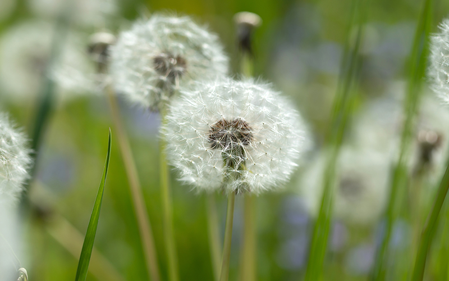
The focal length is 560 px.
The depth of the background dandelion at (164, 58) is 20 centimeters.
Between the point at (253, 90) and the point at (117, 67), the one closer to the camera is the point at (253, 90).
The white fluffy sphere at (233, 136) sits 17 centimeters from the camera.
